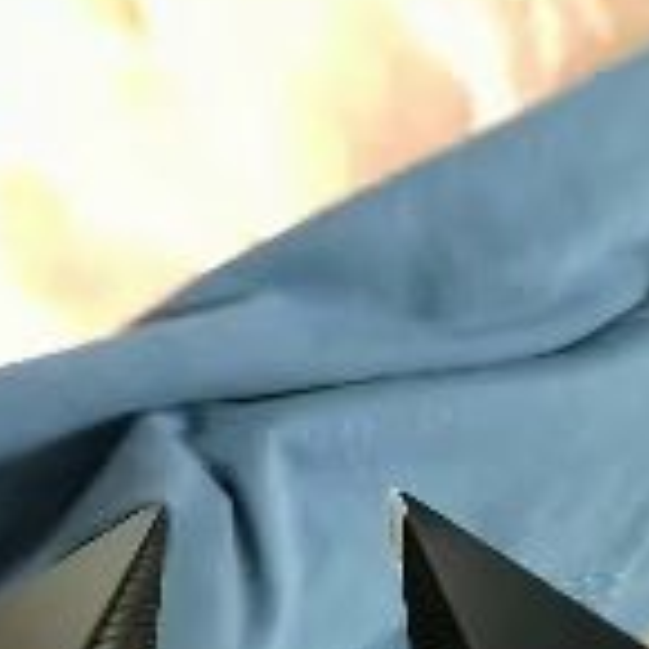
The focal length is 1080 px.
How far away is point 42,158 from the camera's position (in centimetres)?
21.3

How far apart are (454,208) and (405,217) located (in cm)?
1.2

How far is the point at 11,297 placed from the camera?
220mm

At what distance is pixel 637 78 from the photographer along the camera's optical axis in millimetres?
251

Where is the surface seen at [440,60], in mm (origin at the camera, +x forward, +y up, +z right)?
(245, 59, 26)

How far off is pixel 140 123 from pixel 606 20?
11.7cm

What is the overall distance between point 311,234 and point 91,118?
5.2 centimetres

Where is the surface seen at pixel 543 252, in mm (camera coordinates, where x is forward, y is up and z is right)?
(244, 16, 49)

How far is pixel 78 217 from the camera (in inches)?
8.65

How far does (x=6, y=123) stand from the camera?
20.8 centimetres

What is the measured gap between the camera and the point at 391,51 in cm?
23.8

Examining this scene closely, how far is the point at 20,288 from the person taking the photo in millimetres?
220

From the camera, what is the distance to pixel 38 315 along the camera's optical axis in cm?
22.3

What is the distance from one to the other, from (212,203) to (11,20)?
0.055 meters

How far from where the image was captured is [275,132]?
23.2 cm

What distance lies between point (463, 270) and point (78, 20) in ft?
0.315

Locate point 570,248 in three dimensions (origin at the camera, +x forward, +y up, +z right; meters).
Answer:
(0.247, 0.017, 0.056)

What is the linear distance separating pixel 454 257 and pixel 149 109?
0.238 feet
